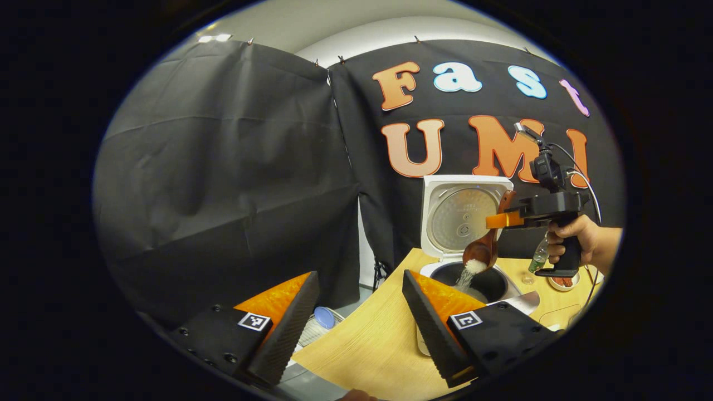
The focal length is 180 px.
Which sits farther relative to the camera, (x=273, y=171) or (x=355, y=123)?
(x=355, y=123)

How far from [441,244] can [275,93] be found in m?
0.924

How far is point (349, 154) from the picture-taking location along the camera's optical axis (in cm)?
107.9

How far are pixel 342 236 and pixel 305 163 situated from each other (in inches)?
21.10

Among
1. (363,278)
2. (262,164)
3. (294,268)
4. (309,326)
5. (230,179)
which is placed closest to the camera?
(230,179)

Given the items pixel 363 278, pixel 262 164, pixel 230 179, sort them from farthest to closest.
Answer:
1. pixel 363 278
2. pixel 262 164
3. pixel 230 179

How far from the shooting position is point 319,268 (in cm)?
88.1

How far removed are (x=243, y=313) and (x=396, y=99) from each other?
1.026 meters

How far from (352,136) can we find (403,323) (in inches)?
42.49

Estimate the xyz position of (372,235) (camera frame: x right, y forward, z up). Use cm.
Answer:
(11.2, 119.4, -25.4)

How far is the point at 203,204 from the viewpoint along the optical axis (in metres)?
0.381

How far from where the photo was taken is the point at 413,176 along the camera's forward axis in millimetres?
866

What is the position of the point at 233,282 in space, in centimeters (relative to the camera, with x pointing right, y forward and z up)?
(-42.8, 44.8, -31.5)

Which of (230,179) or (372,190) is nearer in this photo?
(230,179)

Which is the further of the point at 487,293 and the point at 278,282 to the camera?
the point at 278,282

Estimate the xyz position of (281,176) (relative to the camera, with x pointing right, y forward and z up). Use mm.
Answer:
(-296, 647, 117)

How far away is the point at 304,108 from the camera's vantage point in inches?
30.60

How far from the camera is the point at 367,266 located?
4.377 feet

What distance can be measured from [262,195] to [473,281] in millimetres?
750

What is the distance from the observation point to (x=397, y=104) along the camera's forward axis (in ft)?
2.575

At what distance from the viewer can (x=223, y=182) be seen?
439 millimetres

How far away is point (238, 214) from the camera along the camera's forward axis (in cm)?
48.4

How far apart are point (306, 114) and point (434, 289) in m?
0.950
